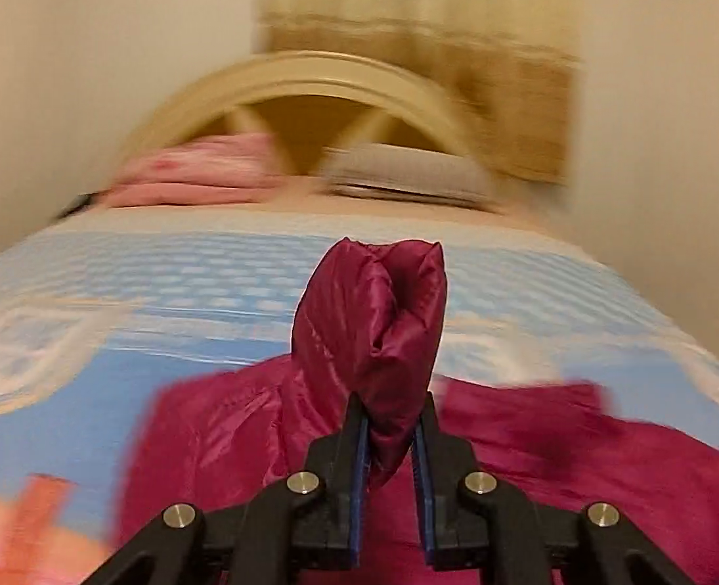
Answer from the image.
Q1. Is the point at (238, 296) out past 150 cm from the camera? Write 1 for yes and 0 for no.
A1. 0

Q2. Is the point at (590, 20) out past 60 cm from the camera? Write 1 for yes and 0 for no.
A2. 1

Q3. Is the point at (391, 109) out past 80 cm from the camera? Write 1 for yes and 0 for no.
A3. 1

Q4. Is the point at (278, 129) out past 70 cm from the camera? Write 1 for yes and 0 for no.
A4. 1

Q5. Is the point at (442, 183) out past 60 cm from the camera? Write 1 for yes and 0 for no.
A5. 1

